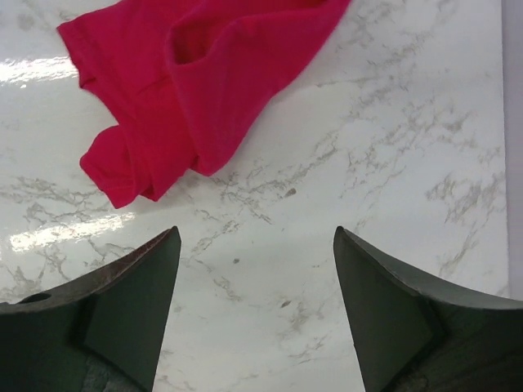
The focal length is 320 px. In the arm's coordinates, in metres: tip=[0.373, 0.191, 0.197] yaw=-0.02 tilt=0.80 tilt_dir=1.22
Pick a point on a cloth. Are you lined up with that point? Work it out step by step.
Cloth: pixel (185, 73)
Spot straight below the gripper: (198, 197)
Offset right in the picture ≈ -0.022 m
Offset up in the picture ≈ 0.092 m
Picture right, in the arm's axes = (cos(yaw), sin(yaw)) = (cos(-0.02), sin(-0.02)) = (1.000, -0.020)
Picture up, in the arm's axes = (-sin(yaw), cos(yaw)) = (0.020, 1.000)
Move = offset right · picture right + offset up · picture up = -0.022 · (1.000, -0.020) + 0.092 · (0.020, 1.000) = (-0.020, 0.092) m
Target = tip + move = (0.373, 0.191) + (-0.020, 0.092) = (0.353, 0.283) m
Length of the move = √((-0.020)² + 0.092²) = 0.094 m
Lined up (within 0.02 m)? 0.094 ≥ 0.02, so no
